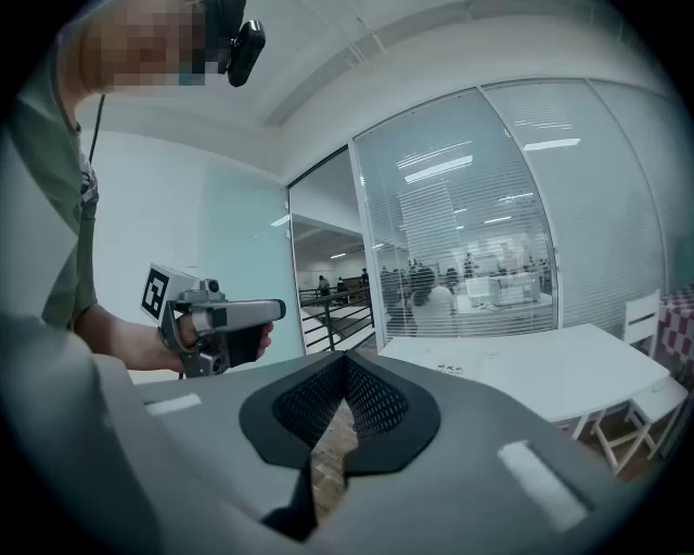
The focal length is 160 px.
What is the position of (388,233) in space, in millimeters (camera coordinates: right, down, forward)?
(255, -258, 1015)

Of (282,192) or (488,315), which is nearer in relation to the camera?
(488,315)

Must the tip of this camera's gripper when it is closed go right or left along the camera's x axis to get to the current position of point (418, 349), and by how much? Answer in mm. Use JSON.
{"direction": "right", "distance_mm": 367}

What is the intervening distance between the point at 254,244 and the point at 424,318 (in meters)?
1.425

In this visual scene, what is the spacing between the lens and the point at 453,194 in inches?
30.58

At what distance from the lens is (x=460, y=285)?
0.802 metres

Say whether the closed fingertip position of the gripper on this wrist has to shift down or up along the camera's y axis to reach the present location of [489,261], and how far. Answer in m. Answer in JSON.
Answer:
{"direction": "up", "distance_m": 0.116}

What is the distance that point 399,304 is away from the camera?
1.011 metres

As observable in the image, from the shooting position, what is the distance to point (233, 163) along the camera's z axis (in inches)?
44.09

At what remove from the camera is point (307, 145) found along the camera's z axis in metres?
1.260

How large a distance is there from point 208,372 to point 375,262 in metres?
0.983

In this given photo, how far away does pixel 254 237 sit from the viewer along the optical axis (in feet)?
4.217

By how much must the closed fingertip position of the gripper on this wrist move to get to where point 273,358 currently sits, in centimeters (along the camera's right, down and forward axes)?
(-68.5, 72.7, 122.9)

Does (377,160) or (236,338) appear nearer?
(236,338)

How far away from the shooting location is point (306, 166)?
4.256ft

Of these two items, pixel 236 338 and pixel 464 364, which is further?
pixel 464 364

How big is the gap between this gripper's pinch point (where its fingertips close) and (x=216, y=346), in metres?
0.202

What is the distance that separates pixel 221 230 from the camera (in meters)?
1.088

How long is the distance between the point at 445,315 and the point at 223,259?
1.598m

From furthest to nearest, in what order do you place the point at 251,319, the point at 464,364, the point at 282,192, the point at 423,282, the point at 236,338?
the point at 282,192
the point at 423,282
the point at 464,364
the point at 236,338
the point at 251,319

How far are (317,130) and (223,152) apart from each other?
2.828 ft

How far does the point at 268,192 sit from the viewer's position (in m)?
1.366

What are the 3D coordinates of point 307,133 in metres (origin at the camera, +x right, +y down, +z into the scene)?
(-0.396, -1.339, 1.257)

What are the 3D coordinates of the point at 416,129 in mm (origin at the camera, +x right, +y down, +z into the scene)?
(452, -960, 829)

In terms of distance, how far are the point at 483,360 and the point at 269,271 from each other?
1.584 meters

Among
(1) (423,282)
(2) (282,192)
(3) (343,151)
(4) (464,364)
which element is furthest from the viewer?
(2) (282,192)

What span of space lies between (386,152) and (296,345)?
5.977ft
